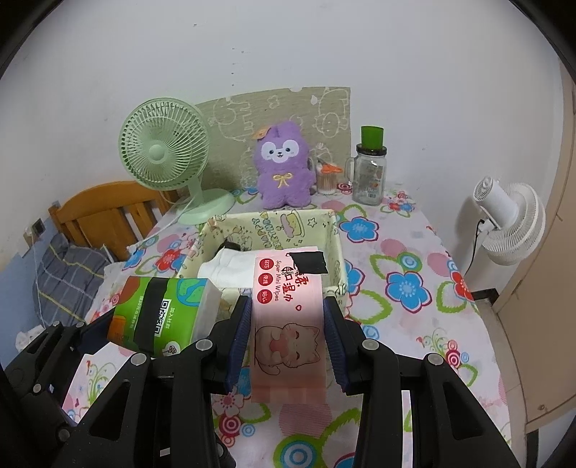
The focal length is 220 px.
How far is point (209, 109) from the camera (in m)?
0.502
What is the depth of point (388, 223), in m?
0.443
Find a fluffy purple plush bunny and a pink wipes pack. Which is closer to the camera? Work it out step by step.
Fluffy purple plush bunny: at (287, 179), depth ≈ 49.2 cm
Pink wipes pack: at (287, 338), depth ≈ 10.9 cm
Comparison: 10.9 < 49.2
Closer: pink wipes pack
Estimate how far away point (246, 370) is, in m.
0.240
